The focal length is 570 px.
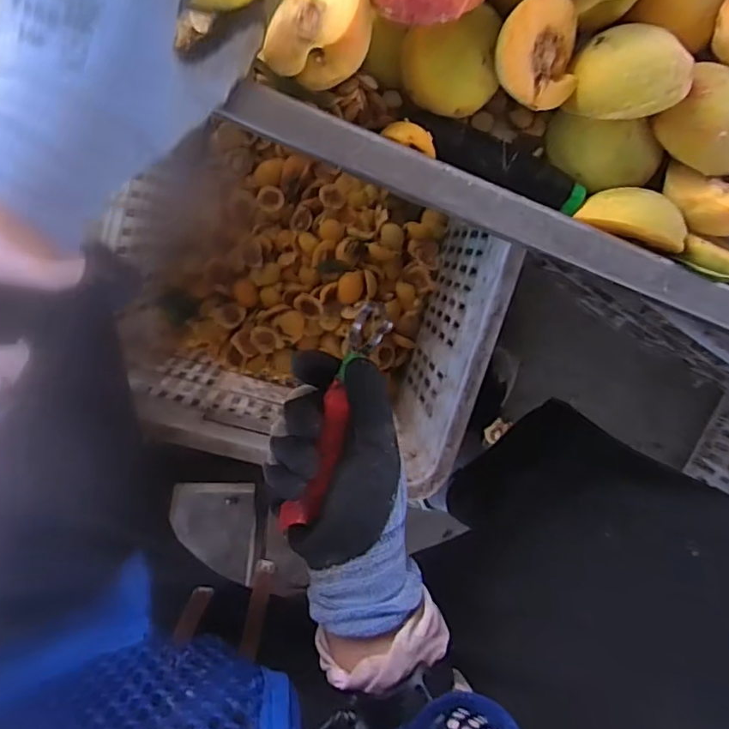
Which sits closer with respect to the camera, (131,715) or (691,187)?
(131,715)

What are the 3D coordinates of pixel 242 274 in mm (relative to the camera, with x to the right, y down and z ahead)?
(-154, -113, 690)

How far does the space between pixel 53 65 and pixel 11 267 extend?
7.9 centimetres

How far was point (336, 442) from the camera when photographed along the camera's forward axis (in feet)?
1.111

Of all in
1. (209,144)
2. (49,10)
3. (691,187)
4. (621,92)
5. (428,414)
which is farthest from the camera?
(209,144)

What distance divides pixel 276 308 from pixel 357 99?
39.9cm

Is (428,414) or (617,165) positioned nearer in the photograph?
(617,165)

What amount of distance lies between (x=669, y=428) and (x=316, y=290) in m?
0.548

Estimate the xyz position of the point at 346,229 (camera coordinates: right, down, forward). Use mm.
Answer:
(-25, -167, 684)

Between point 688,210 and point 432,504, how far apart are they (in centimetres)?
45.6

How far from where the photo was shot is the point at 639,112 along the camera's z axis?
28.9 centimetres

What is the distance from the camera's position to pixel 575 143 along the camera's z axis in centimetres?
31.2

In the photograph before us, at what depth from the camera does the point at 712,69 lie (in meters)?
0.303

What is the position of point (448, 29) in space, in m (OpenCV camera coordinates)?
(0.042, -0.170, 0.280)

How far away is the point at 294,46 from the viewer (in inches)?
10.83

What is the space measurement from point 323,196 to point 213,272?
16.6 centimetres

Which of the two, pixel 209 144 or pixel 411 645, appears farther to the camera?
pixel 209 144

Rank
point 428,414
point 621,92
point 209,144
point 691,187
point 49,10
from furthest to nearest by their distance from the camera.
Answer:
point 209,144 > point 428,414 > point 691,187 > point 621,92 > point 49,10

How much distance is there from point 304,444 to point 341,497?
3.6cm

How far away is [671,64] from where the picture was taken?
277mm

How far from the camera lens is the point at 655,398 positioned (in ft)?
2.778

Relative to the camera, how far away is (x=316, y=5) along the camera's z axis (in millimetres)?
272

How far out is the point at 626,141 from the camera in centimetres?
30.1
